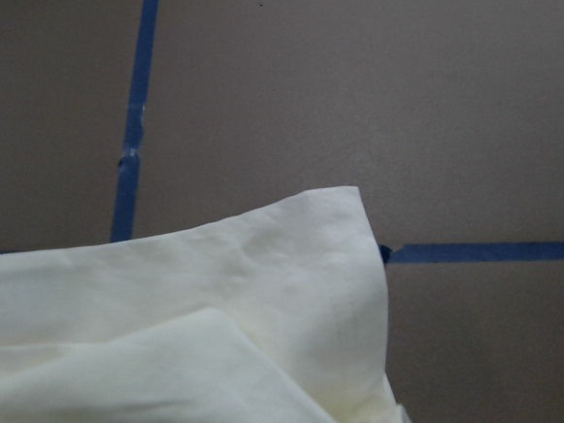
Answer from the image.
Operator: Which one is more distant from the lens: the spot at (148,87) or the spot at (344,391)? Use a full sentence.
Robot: Between the spot at (148,87) and the spot at (344,391), the object deeper in the scene is the spot at (148,87).
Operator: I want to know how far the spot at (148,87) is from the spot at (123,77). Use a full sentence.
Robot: Going straight from the spot at (148,87) to the spot at (123,77) covers 17 millimeters.
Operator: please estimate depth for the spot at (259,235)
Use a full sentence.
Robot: The scene depth at the spot at (259,235) is 201 millimeters.
